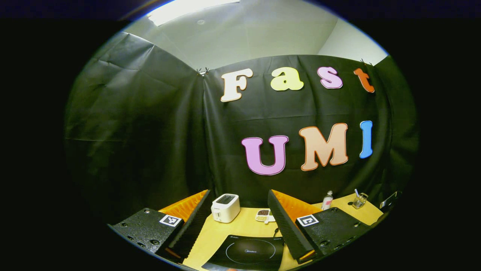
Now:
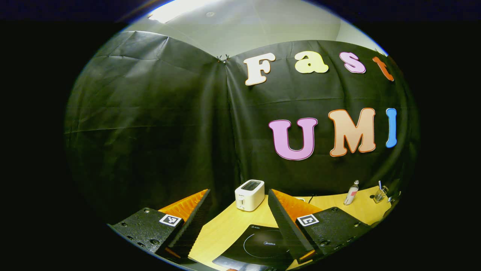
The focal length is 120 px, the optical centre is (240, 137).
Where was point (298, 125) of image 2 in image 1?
[270, 142]
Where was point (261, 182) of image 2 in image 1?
[236, 196]
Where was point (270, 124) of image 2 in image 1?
[243, 141]
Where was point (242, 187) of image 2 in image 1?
[217, 201]
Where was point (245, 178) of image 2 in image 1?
[220, 193]
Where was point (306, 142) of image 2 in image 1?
[277, 159]
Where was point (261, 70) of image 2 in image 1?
[237, 86]
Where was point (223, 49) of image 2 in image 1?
[205, 62]
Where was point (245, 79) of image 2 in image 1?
[221, 95]
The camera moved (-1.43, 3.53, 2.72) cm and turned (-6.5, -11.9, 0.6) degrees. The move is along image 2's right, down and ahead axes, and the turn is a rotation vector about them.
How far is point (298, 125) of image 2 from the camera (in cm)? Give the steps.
Match in image 1: (270, 142)
Lens distortion: too large to triangulate
Depth ≈ 69.3 cm
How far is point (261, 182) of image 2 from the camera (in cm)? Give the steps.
Match in image 1: (236, 196)
Lens distortion: too large to triangulate
Depth ≈ 71.6 cm
